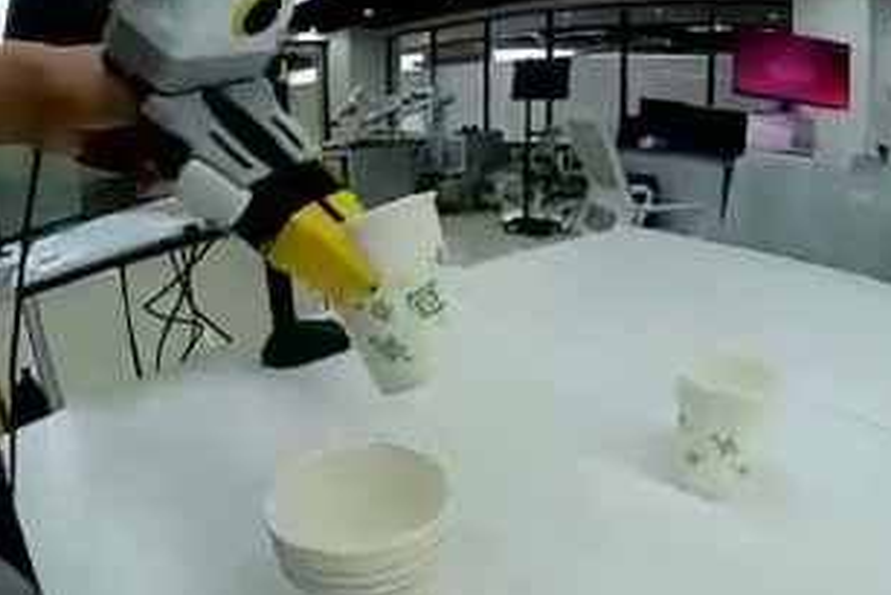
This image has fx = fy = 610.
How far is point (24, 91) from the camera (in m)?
0.200
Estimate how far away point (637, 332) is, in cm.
69.5
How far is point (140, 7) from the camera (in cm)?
18.7
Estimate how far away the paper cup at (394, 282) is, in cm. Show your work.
Real span ≈ 8.8 cm
Opposite edges: (394, 204), (394, 390)
Apparent span = 390 - 204 = 186 px
Depth = focal length × real span / apparent span = 610 × 8.8 / 186 = 28.9 cm
